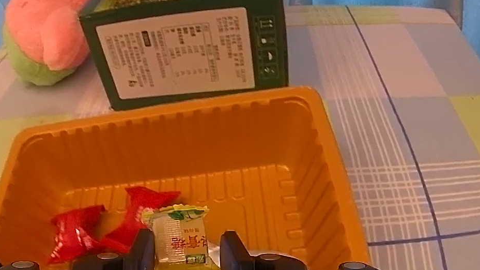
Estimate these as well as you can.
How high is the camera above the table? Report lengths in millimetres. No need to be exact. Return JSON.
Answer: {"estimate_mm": 269}
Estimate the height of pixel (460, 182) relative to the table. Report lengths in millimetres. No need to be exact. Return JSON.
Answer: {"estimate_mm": 0}
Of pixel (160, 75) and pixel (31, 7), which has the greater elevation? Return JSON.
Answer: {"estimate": "pixel (31, 7)"}
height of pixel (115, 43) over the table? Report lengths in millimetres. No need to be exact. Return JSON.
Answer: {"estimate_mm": 87}
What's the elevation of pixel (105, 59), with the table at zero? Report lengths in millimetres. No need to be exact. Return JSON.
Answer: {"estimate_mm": 69}
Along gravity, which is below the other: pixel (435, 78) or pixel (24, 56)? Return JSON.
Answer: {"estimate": "pixel (435, 78)"}
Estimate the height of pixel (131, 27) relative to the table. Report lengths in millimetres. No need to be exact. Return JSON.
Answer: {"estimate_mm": 102}
